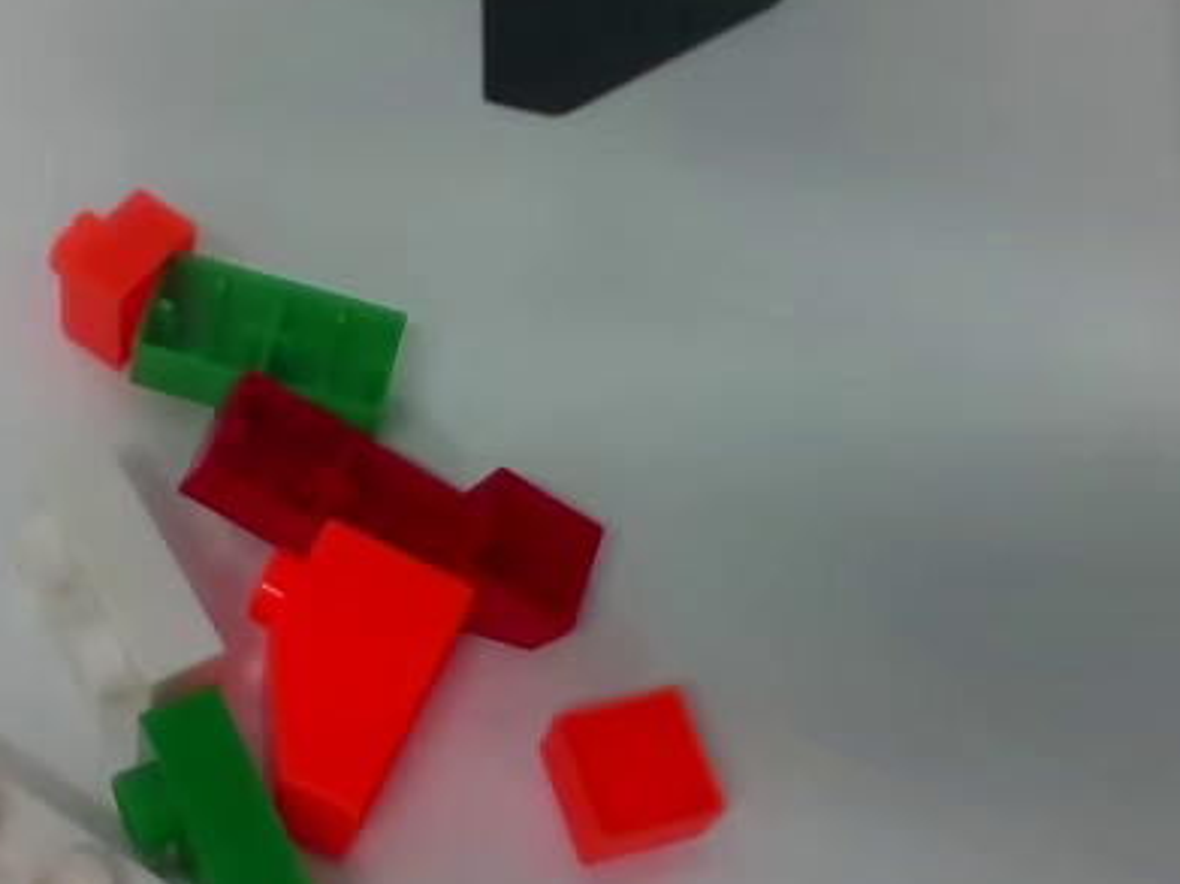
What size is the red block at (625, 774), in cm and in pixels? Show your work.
Physical size ≈ 1.8 cm
Endpoints: (559, 797), (705, 748)
Apparent size = √((705 - 559)² + (797 - 748)²) = 154 px
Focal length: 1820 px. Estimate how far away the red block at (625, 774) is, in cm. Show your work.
Depth = focal length · physical size / apparent size = 1820 · 1.8 / 154 = 21.3 cm
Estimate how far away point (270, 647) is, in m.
0.21
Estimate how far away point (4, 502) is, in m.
0.22
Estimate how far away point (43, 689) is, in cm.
21.1
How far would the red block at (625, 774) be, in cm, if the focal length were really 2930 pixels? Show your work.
Depth = focal length · physical size / apparent size = 2930 · 1.8 / 154 = 34.2 cm
